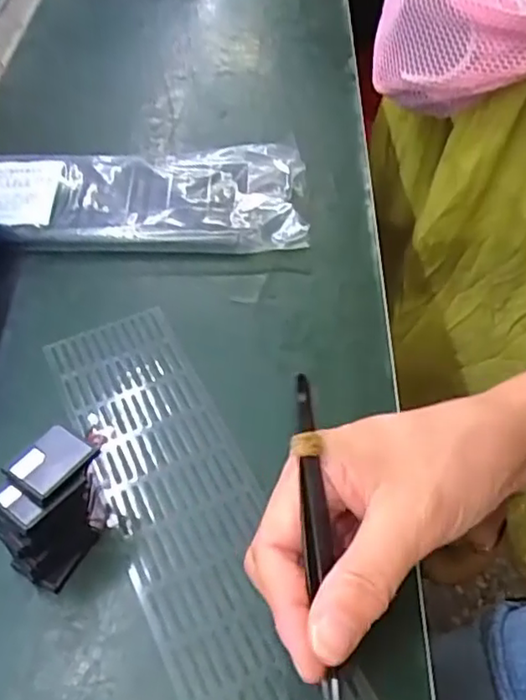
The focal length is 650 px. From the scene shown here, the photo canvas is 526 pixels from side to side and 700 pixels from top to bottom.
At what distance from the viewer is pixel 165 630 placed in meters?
0.27

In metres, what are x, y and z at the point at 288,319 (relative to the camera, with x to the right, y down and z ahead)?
(0.015, -0.017, 0.379)

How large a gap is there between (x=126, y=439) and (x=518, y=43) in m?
0.34

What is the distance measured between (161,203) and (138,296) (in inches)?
2.64

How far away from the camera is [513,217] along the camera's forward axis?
540 mm

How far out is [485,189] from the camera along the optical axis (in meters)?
0.53

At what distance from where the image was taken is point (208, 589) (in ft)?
0.91

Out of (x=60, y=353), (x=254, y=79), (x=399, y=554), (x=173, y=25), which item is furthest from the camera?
(x=173, y=25)

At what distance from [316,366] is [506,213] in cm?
27.4

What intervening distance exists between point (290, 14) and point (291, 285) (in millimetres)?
341

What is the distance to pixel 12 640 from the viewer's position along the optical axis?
0.860 ft

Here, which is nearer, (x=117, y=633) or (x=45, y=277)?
(x=117, y=633)

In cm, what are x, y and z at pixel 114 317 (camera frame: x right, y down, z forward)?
(-8.8, -1.9, 38.1)

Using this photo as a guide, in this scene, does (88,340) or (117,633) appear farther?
(88,340)

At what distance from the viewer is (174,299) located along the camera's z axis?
0.39 metres

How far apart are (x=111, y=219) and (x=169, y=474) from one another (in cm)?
17.6

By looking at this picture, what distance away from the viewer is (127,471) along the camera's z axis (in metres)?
0.31

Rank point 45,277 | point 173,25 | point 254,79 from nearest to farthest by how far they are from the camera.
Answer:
point 45,277, point 254,79, point 173,25

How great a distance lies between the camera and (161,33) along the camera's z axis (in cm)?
59.5

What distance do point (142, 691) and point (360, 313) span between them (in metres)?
0.23

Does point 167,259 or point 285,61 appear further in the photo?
point 285,61

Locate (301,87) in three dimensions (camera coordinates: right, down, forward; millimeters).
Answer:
(30, -207, 530)

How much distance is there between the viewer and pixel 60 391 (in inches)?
13.60
